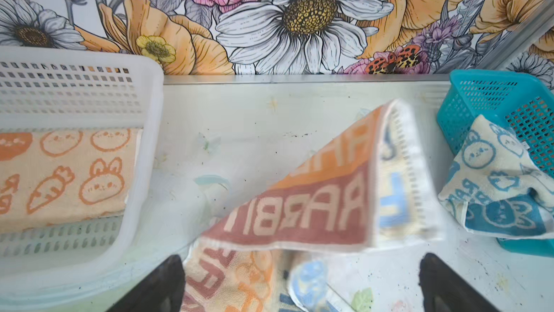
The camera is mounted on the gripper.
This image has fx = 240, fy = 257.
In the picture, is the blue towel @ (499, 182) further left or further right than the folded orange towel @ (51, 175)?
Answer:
right
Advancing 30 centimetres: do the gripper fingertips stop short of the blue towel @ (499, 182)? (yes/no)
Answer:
no
